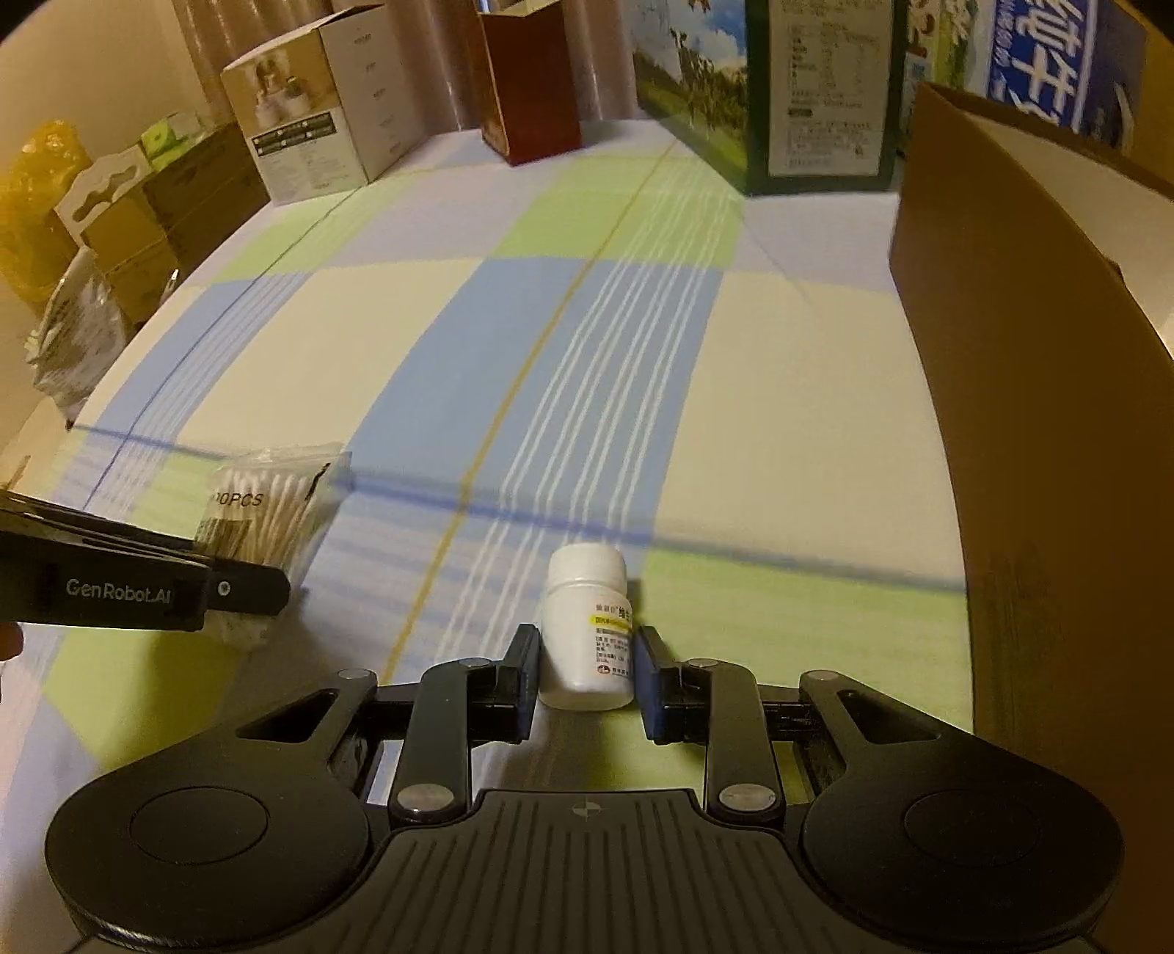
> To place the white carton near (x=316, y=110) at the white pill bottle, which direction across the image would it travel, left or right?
right
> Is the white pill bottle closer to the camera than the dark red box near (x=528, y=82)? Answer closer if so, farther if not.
closer
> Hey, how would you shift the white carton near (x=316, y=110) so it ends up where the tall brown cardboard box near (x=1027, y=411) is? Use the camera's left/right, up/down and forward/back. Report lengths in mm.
right 380, down 338, back 239
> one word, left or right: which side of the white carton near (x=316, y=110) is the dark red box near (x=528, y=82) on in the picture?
right
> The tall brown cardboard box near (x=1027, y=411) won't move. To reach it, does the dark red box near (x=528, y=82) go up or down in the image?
down
